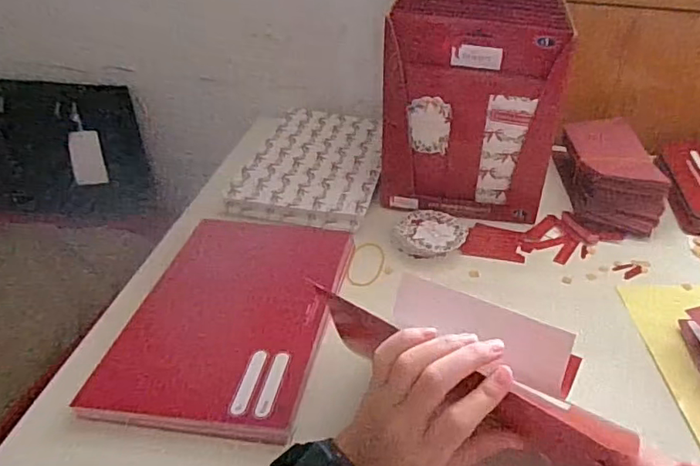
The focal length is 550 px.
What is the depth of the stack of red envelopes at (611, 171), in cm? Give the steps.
Edges: (611, 119), (611, 233)
True span: about 15.9 cm
Apparent span = 233 - 119 = 114 px
Distance from the camera = focal length * true span / apparent span = 550 * 15.9 / 114 = 76.7 cm
